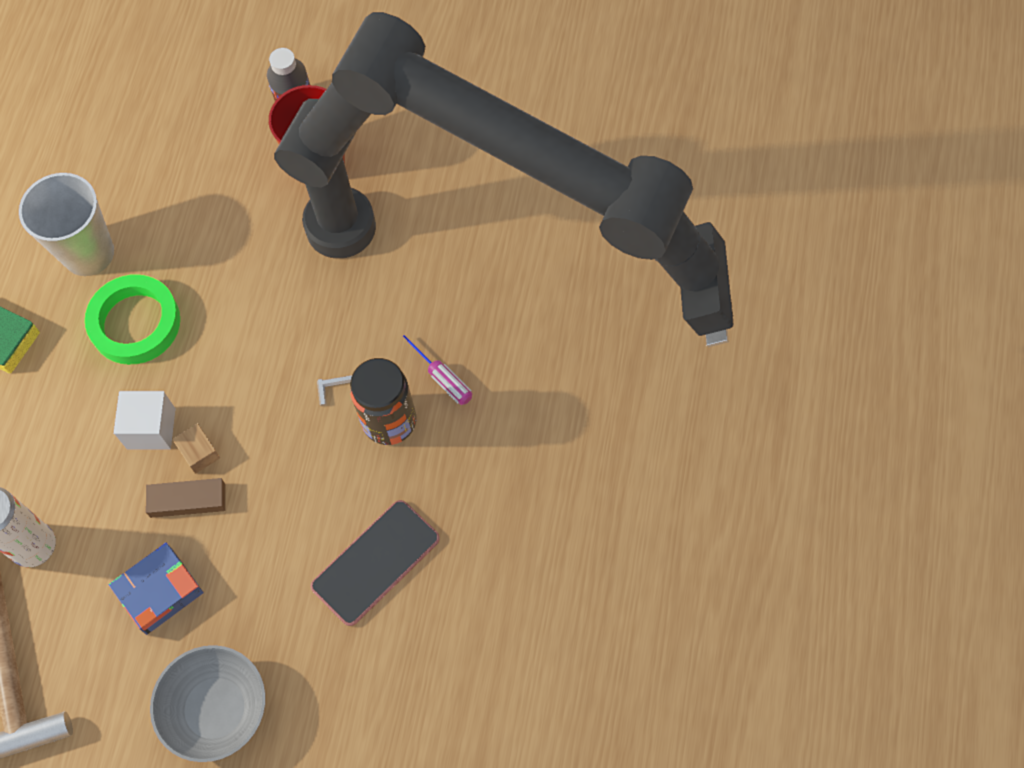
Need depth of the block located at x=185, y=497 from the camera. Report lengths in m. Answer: about 1.58 m
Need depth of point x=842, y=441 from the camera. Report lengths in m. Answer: about 1.59 m
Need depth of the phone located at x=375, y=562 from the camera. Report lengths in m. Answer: about 1.55 m
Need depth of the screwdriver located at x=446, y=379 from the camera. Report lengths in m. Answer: about 1.62 m
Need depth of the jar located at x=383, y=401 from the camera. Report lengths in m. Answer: about 1.51 m
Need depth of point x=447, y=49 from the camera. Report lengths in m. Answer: about 1.83 m
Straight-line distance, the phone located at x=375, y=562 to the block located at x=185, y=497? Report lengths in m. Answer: about 0.23 m
